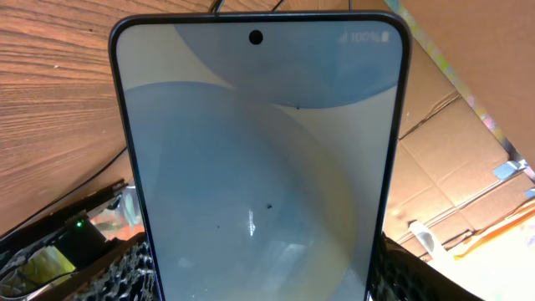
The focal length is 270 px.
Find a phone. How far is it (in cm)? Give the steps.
Location: (261, 94)
Edge pixels: (130, 158), (392, 155)
Size in pixels = √((392 - 130)² + (158 - 155)²) = 262 px
Actual size ≈ 7.5 cm
Distance = focal length · actual size / size in pixels = 270 · 7.5 / 262 = 7.7 cm
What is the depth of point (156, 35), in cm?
6.8
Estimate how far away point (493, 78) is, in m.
0.599
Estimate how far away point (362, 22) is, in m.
0.065
